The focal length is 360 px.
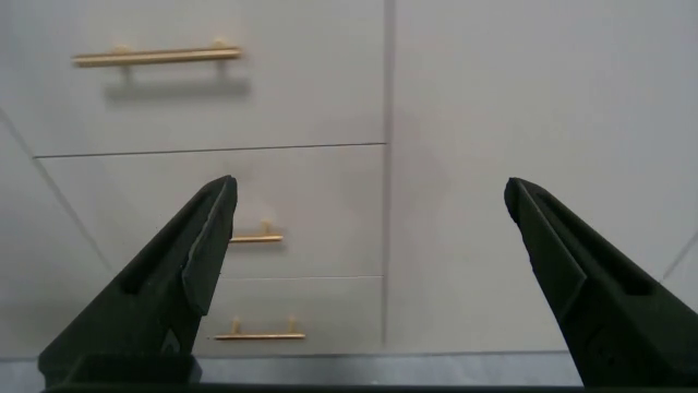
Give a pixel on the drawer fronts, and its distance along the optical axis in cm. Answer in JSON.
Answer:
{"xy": [273, 197], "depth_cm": 42.1}

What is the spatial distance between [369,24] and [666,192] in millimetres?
405

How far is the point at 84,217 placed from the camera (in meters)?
0.451

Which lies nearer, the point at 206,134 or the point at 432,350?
the point at 206,134

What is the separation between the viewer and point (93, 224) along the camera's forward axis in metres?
0.458

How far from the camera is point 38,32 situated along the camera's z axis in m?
0.305

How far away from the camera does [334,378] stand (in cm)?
71.4

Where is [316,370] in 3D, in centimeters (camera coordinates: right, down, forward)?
(-6.2, 35.2, 72.2)

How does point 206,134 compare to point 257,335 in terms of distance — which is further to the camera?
point 257,335

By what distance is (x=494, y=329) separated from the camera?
615mm

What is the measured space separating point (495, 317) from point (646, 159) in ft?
1.066

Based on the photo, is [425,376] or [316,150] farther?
[425,376]

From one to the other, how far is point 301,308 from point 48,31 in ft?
1.496

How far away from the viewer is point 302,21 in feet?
0.969

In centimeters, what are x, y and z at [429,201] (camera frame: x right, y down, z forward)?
(9.7, 0.5, 42.2)

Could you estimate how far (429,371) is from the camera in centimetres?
69.4

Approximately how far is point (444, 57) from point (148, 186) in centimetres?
35.1

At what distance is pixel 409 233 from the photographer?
456 mm
